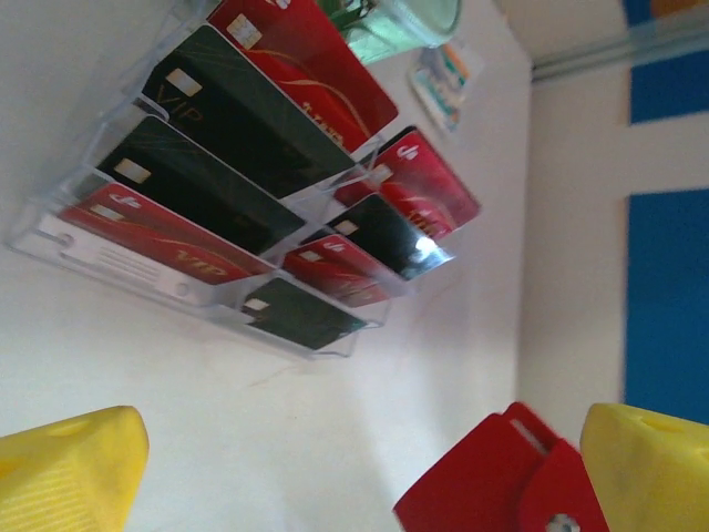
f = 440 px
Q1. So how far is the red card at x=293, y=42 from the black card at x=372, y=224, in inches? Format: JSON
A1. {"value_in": 3.9}

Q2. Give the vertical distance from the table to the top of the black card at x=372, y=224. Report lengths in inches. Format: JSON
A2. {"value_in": 3.6}

